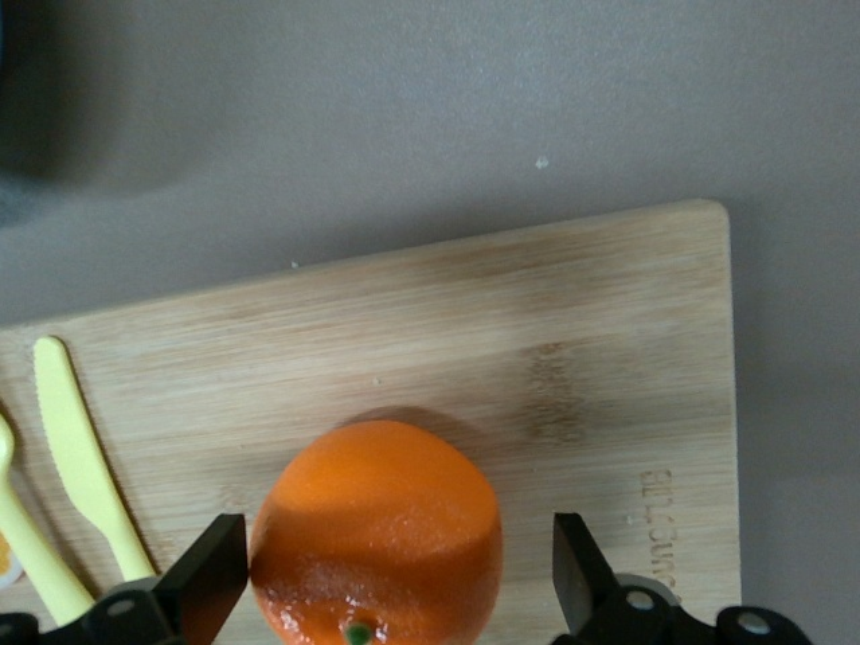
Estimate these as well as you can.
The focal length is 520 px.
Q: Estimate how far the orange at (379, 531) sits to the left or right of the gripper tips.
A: Maybe 0.004 metres to the left.
